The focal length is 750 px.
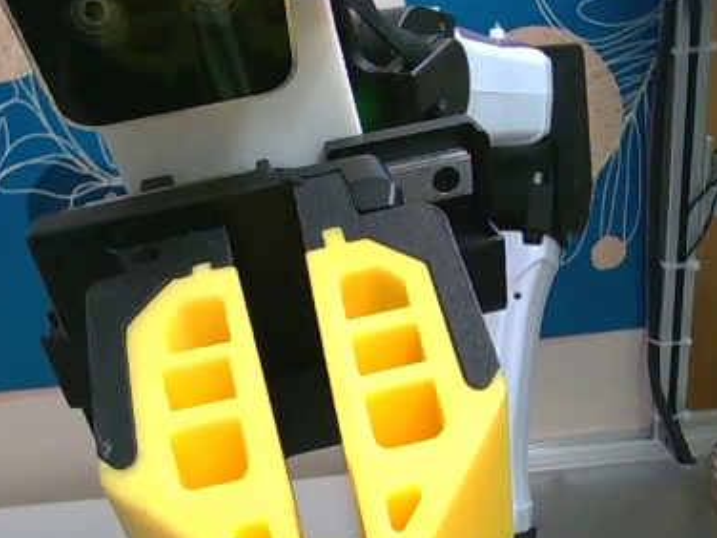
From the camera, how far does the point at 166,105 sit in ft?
0.427

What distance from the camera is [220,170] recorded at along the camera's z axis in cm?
16.0

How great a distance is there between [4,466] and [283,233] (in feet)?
2.683

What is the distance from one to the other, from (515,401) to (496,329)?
4.7cm

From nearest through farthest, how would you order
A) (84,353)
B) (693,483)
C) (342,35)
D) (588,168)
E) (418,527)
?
(418,527) → (84,353) → (342,35) → (588,168) → (693,483)

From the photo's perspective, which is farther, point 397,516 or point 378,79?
point 378,79

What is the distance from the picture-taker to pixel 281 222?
14.8 centimetres

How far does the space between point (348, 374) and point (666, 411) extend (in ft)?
2.494

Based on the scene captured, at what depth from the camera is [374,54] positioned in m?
0.260

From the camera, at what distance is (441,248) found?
12.9 centimetres

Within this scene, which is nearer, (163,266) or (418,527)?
(418,527)

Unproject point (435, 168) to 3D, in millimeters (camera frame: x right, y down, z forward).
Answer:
(16, -21, 161)

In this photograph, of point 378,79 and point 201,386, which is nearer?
point 201,386

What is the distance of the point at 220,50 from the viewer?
0.410ft

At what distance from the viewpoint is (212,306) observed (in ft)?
0.411

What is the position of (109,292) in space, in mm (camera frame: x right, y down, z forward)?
(-44, 4, 131)

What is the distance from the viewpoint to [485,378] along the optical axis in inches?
4.38

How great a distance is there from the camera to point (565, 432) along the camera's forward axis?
32.67 inches

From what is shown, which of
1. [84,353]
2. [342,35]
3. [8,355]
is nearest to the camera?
[84,353]

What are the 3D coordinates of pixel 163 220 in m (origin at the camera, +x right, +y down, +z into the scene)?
(-0.037, -0.009, 0.143)

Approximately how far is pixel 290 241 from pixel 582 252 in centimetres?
66.7

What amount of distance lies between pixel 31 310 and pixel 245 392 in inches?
29.09

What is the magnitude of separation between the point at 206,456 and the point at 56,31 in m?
0.067
